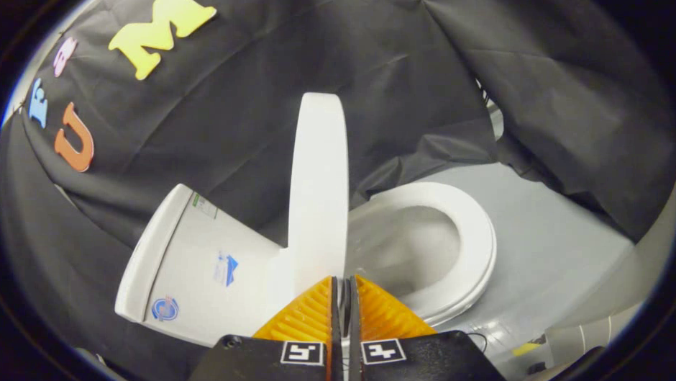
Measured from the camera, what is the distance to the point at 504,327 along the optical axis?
40.4 cm

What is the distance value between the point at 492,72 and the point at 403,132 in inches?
21.70

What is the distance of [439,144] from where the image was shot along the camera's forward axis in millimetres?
1002

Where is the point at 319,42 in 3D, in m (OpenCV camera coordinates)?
(-0.072, -0.625, 0.689)

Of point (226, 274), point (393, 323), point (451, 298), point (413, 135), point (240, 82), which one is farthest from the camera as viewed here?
point (413, 135)

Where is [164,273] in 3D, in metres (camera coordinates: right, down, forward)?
(-0.285, 0.157, 0.274)

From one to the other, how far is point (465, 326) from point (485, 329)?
6.6cm

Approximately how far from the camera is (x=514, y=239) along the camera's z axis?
0.586 metres

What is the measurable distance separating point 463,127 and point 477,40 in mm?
533

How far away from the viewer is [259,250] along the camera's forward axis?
52.4 cm

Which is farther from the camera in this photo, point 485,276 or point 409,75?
point 409,75

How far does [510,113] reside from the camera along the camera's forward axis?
0.562 metres

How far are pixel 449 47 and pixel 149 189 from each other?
1.432 metres

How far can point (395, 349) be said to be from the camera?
62 millimetres

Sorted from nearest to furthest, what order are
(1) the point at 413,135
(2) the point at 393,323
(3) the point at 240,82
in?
(2) the point at 393,323 < (3) the point at 240,82 < (1) the point at 413,135

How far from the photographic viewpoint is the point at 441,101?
2.782 ft

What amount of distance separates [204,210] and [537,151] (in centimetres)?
98.9

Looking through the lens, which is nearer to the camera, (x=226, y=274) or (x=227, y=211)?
(x=226, y=274)

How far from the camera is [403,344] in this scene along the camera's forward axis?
6.4 centimetres

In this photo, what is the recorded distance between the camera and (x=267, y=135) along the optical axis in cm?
89.0

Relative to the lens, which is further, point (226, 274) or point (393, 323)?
point (226, 274)

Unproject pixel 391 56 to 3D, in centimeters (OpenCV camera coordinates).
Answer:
(20.4, -59.1, 73.3)

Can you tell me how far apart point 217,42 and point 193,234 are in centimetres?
73.1
